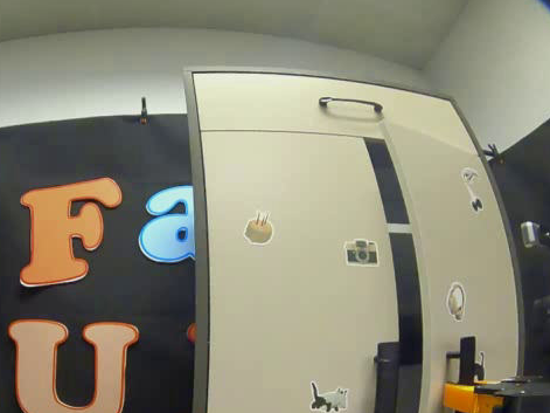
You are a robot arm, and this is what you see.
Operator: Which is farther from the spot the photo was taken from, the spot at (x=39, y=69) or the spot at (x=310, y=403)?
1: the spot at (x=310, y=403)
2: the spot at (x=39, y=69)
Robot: 2
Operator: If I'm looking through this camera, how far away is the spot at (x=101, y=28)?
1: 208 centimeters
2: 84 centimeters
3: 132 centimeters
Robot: 1
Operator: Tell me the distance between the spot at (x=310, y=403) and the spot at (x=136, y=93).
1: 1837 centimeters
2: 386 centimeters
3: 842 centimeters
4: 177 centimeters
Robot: 4
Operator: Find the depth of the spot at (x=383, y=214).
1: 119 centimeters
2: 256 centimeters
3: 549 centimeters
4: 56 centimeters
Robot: 4
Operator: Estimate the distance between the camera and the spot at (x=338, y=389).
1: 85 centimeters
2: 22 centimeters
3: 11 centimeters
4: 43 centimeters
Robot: 4
